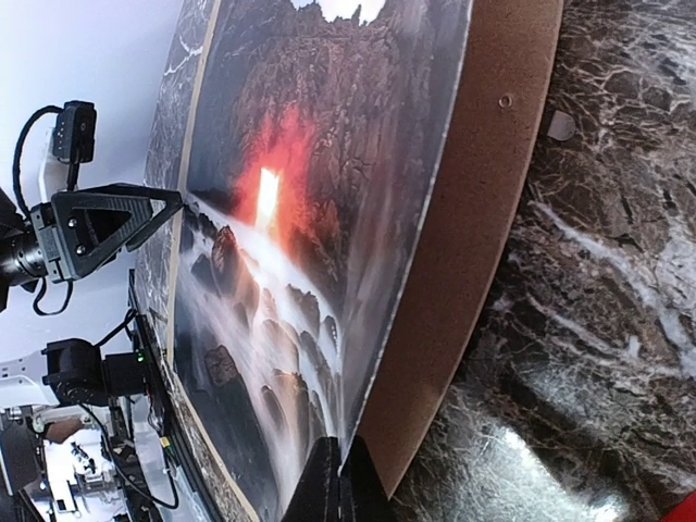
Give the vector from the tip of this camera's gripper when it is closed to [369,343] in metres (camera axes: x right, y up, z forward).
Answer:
(0.011, 0.023, 0.038)

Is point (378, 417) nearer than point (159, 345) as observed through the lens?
Yes

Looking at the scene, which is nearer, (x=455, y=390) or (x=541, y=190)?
(x=541, y=190)

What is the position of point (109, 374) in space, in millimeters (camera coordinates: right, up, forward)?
(-312, -154, 427)

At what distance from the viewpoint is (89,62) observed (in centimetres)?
39.6

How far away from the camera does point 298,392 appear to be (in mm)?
170

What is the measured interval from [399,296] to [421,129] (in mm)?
55

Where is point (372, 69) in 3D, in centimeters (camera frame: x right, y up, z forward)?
(1.3, 7.2, 12.7)

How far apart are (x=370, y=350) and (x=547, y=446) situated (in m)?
0.07

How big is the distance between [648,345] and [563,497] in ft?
0.17

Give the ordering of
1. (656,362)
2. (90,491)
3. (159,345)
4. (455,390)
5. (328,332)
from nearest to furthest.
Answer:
1. (656,362)
2. (455,390)
3. (328,332)
4. (159,345)
5. (90,491)

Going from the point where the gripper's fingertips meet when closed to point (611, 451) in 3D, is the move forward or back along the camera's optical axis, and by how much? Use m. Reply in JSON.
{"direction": "back", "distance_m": 0.023}

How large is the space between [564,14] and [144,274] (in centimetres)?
54.5

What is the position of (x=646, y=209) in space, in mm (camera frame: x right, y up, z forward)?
(73, 12, 66)

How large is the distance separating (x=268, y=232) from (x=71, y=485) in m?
3.63

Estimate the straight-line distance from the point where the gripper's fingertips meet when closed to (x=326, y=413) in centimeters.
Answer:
6.0

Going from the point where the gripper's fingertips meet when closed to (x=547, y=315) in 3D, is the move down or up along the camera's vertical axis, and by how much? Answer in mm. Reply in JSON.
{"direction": "up", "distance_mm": 38}

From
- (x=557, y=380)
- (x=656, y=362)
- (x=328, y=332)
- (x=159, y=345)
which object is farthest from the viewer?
(x=159, y=345)

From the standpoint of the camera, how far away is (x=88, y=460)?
8.345 ft

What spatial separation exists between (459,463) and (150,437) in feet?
2.00

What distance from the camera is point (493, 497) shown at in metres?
0.10

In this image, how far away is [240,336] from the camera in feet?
0.72

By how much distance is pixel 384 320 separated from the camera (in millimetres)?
126

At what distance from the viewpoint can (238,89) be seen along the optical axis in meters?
0.22

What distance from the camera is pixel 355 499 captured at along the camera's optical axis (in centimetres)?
6.4

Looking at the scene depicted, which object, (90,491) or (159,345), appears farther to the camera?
(90,491)

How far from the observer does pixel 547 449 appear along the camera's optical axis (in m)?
0.09
